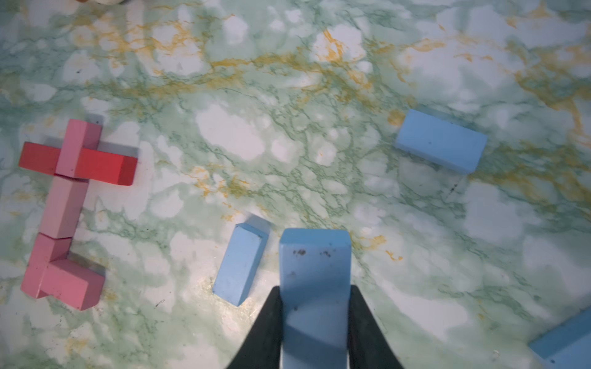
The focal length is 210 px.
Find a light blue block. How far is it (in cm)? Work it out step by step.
Position in the image: (247, 244)
Endpoints: (223, 258), (256, 270)
Size in pixels = sqrt((256 - 223)^2 + (270 - 258)^2) = 35 px
Real size ≈ 3.0 cm
Depth = focal length * real size / size in pixels = 210 * 3.0 / 35 = 18.0 cm
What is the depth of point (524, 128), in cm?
16.3
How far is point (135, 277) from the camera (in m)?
0.211
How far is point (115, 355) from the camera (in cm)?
20.8
